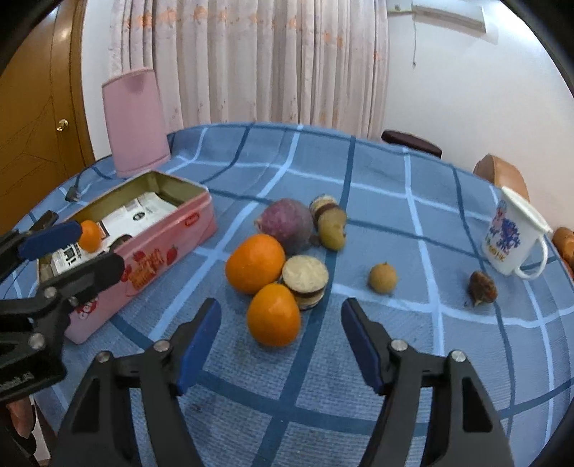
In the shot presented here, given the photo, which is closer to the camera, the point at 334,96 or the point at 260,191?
the point at 260,191

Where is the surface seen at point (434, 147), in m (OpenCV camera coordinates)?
(1.458, -0.927, 1.536)

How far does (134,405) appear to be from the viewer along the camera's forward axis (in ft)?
0.302

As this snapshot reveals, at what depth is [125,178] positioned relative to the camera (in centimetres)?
36.5

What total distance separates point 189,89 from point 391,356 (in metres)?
1.232

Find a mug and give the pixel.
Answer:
(513, 237)

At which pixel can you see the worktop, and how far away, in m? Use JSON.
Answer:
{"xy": [377, 187], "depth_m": 0.317}

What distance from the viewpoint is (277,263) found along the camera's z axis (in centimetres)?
15.4

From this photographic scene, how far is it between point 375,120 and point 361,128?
0.925ft

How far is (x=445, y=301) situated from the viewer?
0.519 feet

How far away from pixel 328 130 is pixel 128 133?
1.309 feet

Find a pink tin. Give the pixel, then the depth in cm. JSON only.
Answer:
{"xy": [161, 237], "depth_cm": 17.0}

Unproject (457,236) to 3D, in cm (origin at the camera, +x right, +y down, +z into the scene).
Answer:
(25.2, -1.3, 23.6)

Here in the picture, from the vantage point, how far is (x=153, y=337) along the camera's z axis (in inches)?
5.30

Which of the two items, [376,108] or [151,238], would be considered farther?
[376,108]

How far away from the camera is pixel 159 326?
142 mm

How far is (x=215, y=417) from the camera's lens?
0.097 m

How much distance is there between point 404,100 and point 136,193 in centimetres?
262.6

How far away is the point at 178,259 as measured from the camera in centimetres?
19.6

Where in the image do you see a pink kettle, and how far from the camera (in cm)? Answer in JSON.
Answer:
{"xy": [135, 122], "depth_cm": 31.1}

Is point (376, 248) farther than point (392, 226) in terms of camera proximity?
No
